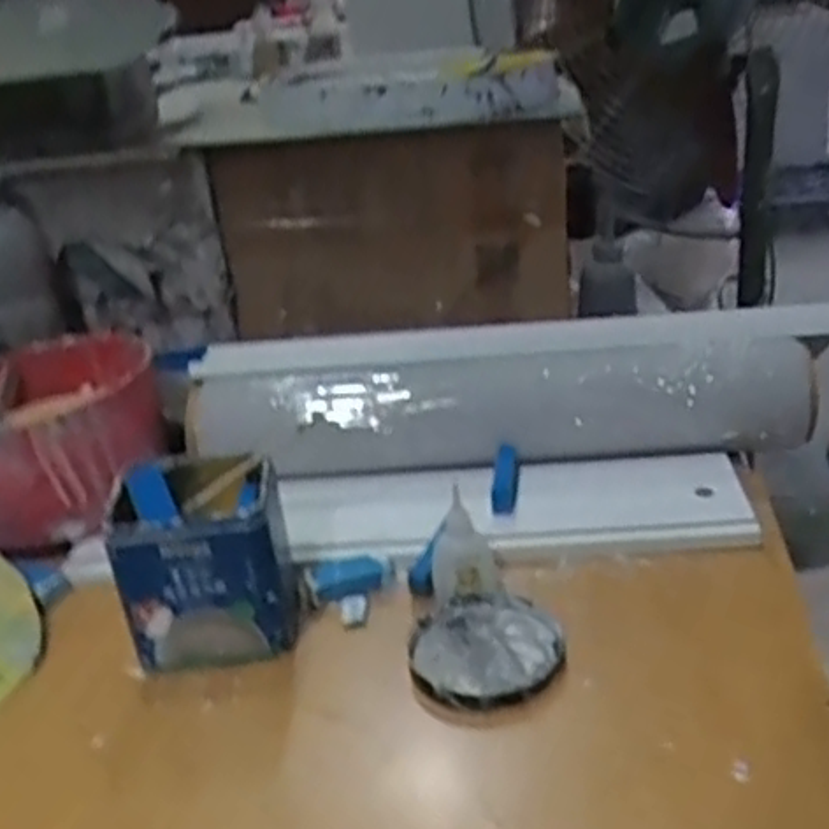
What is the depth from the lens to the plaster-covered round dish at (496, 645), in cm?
65.4
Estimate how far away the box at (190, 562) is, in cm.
69.5
